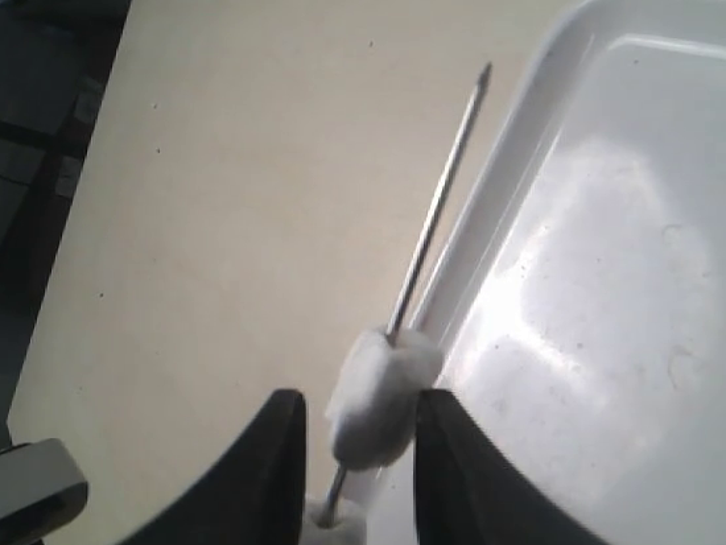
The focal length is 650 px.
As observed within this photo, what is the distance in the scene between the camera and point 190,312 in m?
0.441

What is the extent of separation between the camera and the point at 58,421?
0.621 metres

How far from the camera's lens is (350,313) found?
0.995ft

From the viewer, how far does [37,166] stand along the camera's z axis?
1.539 metres

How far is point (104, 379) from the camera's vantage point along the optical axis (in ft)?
1.784

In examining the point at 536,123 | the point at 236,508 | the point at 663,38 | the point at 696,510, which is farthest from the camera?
the point at 536,123

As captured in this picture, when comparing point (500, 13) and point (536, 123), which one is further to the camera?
point (500, 13)

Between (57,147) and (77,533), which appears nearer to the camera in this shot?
(77,533)

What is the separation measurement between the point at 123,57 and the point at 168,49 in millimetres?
149

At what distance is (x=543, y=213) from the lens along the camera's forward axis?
8.89 inches

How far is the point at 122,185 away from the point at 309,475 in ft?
1.360

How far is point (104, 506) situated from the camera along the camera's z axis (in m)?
0.489

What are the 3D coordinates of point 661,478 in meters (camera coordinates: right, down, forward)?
(0.080, 0.055, 0.177)

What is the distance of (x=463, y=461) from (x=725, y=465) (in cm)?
11.0

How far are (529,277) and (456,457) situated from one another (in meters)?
0.143

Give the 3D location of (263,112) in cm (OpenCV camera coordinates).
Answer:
(-6.4, -10.3, 41.7)

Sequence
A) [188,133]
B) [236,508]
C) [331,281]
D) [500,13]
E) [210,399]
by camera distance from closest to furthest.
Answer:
[236,508], [500,13], [331,281], [210,399], [188,133]

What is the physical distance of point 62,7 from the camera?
146.5cm

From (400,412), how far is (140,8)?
27.53 inches

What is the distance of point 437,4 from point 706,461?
0.221 metres

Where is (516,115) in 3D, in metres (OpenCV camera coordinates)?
(0.056, -0.057, 0.237)

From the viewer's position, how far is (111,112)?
0.702m
